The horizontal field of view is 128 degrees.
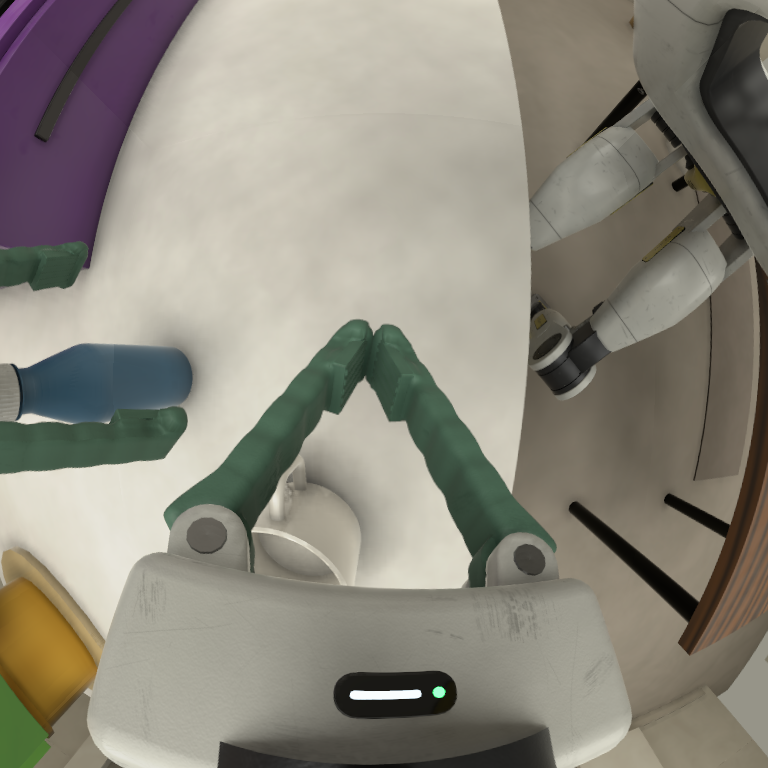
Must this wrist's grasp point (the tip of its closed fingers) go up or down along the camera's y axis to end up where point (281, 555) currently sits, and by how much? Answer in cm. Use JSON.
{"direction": "down", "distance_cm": 18.6}

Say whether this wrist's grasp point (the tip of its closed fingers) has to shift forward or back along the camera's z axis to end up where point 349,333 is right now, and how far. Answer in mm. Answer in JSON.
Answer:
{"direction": "back", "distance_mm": 22}

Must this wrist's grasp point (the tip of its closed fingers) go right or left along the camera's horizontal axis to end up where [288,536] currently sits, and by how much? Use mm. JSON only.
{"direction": "left", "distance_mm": 53}

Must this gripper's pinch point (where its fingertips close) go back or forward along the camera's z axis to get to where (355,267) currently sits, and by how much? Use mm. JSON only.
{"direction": "forward", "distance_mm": 109}

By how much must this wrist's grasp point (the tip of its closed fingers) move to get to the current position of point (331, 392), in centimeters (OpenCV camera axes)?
(-1.4, 2.1, -3.5)

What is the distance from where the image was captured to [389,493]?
0.297 m

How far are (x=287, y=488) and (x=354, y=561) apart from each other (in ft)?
0.278

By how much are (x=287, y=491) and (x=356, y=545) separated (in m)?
0.073

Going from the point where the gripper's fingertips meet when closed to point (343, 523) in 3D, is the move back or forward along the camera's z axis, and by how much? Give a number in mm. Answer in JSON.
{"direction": "forward", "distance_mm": 83}

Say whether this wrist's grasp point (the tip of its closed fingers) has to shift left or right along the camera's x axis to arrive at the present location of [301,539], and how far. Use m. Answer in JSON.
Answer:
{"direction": "left", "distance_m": 0.045}

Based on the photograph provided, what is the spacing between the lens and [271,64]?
27.0cm

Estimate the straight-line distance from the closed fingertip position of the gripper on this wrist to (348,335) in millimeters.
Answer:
24

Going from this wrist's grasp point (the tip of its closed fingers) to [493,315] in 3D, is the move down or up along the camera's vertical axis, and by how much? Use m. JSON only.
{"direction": "up", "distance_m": 0.041}

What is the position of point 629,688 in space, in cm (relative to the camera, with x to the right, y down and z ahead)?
(150.1, 186.1, 111.5)

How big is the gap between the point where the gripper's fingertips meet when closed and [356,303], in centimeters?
12.3

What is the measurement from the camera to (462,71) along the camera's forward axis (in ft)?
0.867

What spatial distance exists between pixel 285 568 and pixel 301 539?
140 millimetres

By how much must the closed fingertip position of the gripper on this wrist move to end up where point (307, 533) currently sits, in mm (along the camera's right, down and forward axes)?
(-43, 117, 34)

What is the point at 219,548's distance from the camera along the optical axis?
0.061 metres

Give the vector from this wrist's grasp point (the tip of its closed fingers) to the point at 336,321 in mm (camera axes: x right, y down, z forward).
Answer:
(-33, -35, 113)
